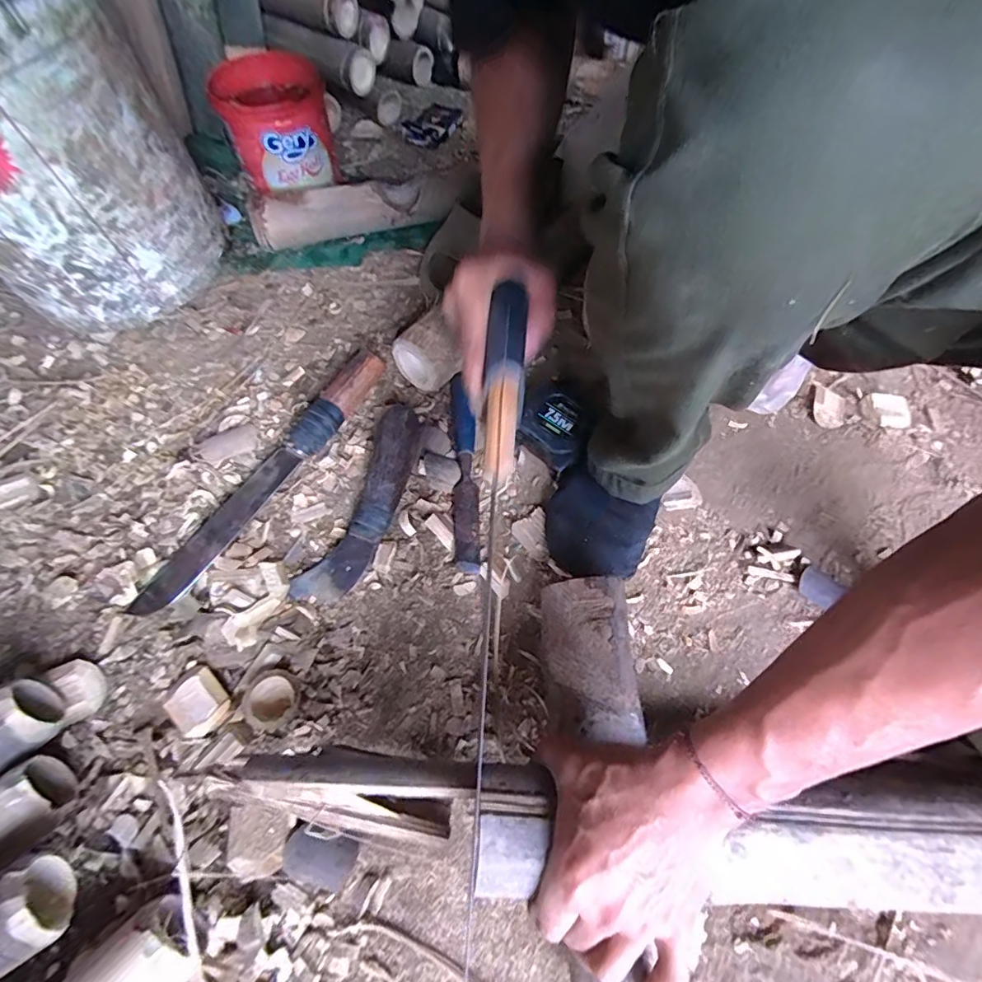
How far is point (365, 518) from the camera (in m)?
0.491
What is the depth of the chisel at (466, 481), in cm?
52.9
